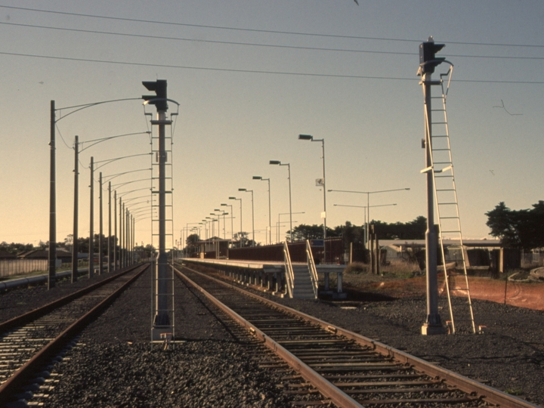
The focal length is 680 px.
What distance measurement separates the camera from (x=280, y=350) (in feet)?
36.1

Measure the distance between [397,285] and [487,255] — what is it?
1231 cm

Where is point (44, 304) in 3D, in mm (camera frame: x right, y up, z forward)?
(-7925, -3510, 23480)

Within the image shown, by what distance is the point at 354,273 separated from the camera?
5019 centimetres

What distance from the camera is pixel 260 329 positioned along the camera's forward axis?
48.8 feet

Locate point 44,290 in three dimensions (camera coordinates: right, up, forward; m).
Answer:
(-11.51, -4.39, 34.21)

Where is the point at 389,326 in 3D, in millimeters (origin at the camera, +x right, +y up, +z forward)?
(2804, -2912, 16111)

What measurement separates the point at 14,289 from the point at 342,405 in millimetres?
32868

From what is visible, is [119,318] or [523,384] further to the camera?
[119,318]

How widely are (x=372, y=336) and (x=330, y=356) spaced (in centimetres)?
269

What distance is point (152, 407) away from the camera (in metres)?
7.59

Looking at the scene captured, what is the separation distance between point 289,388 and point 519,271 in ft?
70.5

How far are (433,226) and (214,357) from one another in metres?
5.49

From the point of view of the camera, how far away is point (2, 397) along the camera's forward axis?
8.01 meters

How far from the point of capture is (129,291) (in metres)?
33.6

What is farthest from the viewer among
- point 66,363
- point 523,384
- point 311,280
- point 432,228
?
point 311,280

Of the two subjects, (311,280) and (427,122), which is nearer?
(427,122)

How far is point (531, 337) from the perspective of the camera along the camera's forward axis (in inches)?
539

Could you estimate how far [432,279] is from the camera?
1371 cm

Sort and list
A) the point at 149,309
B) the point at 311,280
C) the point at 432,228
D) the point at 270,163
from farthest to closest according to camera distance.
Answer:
the point at 270,163, the point at 311,280, the point at 149,309, the point at 432,228

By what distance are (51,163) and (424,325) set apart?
22.3 metres

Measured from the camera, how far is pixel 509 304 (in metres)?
21.7

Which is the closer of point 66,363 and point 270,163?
point 66,363
